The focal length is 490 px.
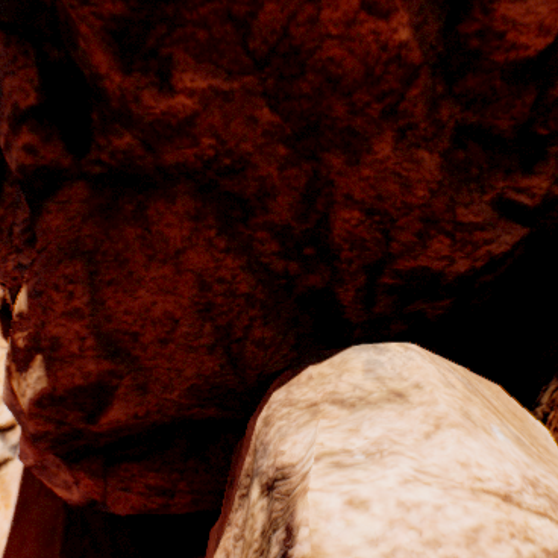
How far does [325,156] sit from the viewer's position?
4158 mm

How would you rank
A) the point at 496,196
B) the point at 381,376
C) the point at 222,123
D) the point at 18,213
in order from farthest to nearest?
the point at 18,213, the point at 496,196, the point at 222,123, the point at 381,376

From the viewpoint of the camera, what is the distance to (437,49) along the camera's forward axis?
12.2 feet

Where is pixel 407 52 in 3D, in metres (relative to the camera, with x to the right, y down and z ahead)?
(0.95, -1.67, 3.64)

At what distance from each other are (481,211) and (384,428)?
288cm

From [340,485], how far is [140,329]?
9.73 ft

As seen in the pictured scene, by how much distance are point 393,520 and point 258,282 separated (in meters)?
2.97

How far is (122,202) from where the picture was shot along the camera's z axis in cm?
432

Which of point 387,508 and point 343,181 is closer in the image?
point 387,508

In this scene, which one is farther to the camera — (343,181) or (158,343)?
(158,343)

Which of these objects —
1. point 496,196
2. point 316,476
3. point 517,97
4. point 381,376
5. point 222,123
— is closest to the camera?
point 316,476

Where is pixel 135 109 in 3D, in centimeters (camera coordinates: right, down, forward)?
(-104, -123, 365)

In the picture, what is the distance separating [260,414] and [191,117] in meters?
2.24

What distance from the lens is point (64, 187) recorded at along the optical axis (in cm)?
420

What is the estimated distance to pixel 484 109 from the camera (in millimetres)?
4234

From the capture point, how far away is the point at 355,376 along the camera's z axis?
298 cm

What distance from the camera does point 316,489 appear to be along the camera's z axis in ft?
6.54

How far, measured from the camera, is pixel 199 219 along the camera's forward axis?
14.6 ft

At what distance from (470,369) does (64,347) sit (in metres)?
4.60

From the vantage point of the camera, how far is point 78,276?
14.3 ft

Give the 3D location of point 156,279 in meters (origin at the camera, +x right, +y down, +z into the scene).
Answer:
(-1.10, 0.02, 4.46)

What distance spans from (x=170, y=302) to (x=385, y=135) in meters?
2.40

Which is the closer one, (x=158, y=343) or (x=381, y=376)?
(x=381, y=376)
